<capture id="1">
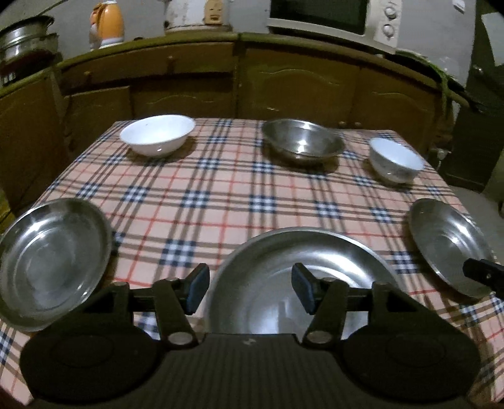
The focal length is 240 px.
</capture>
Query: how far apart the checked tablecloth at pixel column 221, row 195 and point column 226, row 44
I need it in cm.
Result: About 51.6 centimetres
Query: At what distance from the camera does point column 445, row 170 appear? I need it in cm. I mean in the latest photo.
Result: About 132.5 centimetres
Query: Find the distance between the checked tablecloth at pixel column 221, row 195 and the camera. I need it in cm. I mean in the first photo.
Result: About 35.5 centimetres
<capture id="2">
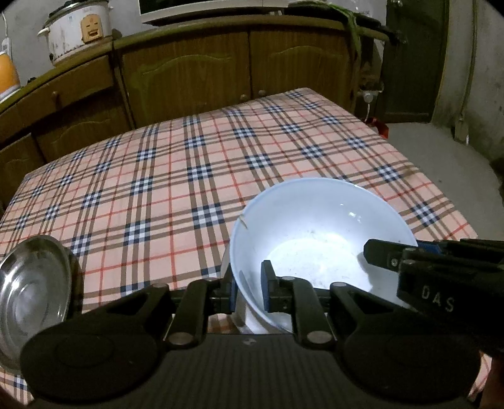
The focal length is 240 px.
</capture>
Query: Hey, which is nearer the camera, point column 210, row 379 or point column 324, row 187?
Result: Point column 210, row 379
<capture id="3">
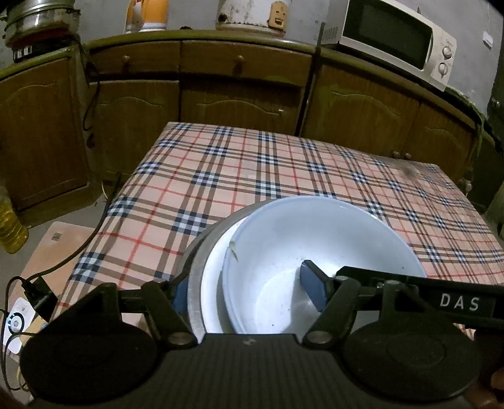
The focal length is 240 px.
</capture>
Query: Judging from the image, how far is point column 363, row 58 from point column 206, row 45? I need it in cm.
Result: About 51.8 centimetres
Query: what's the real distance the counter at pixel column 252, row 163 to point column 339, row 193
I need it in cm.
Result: About 17.1 centimetres
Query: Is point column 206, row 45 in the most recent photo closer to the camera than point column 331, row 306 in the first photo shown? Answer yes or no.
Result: No
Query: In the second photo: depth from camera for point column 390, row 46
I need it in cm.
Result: About 103.9 centimetres
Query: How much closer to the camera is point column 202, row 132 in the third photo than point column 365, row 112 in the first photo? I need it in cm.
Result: 16.2 centimetres
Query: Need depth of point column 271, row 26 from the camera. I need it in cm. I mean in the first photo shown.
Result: About 59.5 centimetres
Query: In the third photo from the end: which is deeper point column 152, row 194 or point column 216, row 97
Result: Point column 216, row 97
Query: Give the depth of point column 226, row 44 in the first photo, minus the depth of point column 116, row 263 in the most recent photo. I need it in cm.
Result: 33.0 centimetres
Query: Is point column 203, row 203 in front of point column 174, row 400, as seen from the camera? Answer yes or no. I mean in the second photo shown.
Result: No
